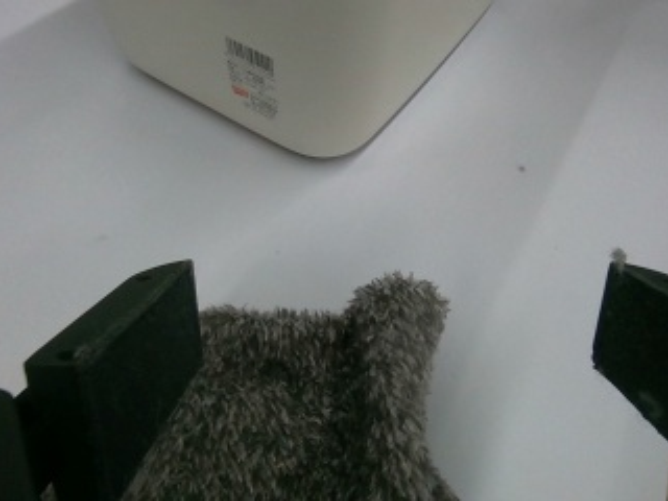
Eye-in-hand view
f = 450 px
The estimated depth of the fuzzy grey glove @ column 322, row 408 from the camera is 145 mm.
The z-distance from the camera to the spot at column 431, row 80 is 284 mm.
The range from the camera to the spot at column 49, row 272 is 205 mm.
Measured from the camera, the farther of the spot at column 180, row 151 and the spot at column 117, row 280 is the spot at column 180, row 151.
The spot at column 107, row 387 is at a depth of 67 mm.
